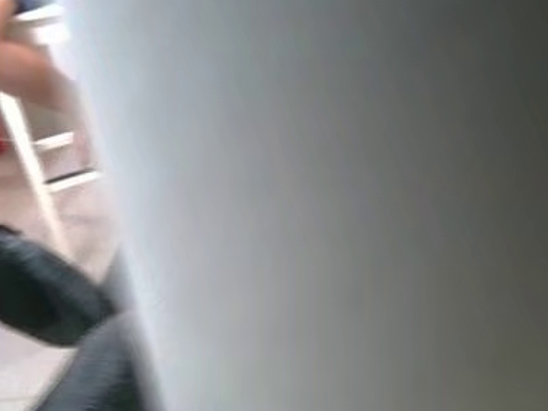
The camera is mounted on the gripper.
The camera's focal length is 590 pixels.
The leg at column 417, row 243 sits 49 millimeters from the camera.
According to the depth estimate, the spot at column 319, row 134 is 46 millimeters from the camera.
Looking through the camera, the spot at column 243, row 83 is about 46 millimeters away.
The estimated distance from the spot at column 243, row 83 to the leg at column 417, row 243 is 19 millimeters.
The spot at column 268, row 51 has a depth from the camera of 45 millimeters.
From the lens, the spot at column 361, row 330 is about 53 millimeters away.
